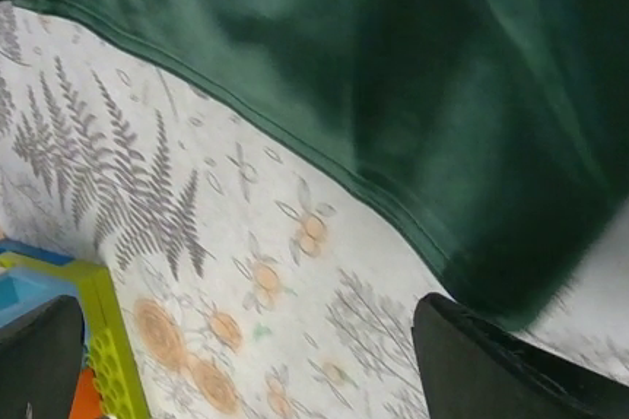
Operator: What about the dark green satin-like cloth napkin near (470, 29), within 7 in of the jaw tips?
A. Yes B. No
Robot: A
